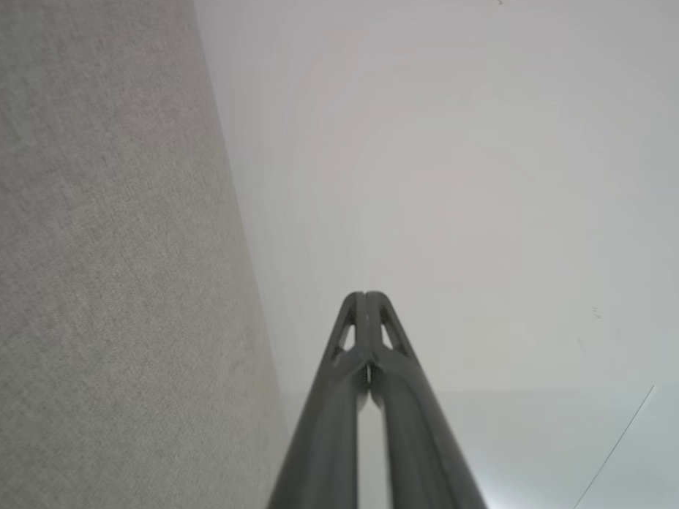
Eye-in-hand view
In the real scene, the spot at pixel (378, 136) and the spot at pixel (636, 292) are separated by 51.1 cm, point to point.
Out of the spot at pixel (636, 292) and the spot at pixel (72, 83), the one further from the camera is the spot at pixel (636, 292).
Along the camera's viewing axis, the spot at pixel (490, 313) is 64.8 cm out.
The straight-line distance between the spot at pixel (486, 254) and the spot at pixel (72, 83) is 56.2 cm.
The depth of the spot at pixel (486, 254) is 58.7 cm.
From the viewpoint of this photo, the spot at pixel (378, 136) is 52.7 cm away.
The estimated depth of the spot at pixel (30, 321) from the camera is 15.9 cm.
From where the picture was taken, the spot at pixel (164, 503) is about 24.7 cm away.
